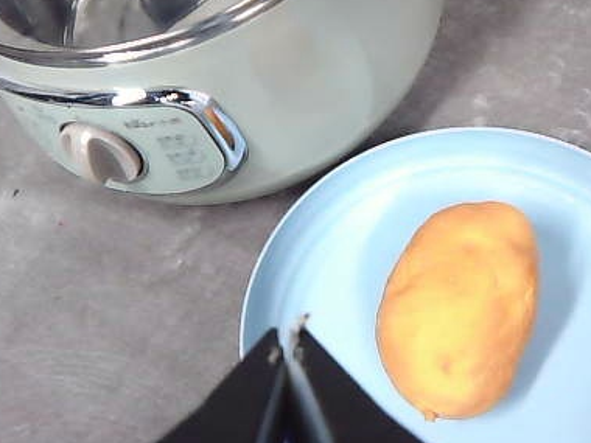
From where this photo was taken, how far away is the spot at (x=461, y=297) (millimetres)? No need to be exact. Number only.
275
From this vantage point, how far off is the spot at (x=66, y=282) (millimetres)? No need to be exact. Number only.
402
Which one's nearer, the spot at (x=412, y=76) or the spot at (x=39, y=188)?
spot at (x=412, y=76)
Now find how far the spot at (x=437, y=434) is from the spot at (x=39, y=188). I need it in millimetres. No need to be exact. Number only.
283
Estimate, in the real 3D scene, the distance from the spot at (x=412, y=76) to the spot at (x=195, y=33). I need it in millimetres. No need to be exact. Number only.
135
The spot at (x=428, y=232) — depth (millimetres)? No need to be exact. Number only.
298
Estimate the camera's range to the spot at (x=437, y=434). I need it in millimetres. No need to be exact. Number only.
309
What's the distance between the spot at (x=428, y=232) and the spot at (x=461, y=297) (millimetres)? No need to be exact. Number only.
35
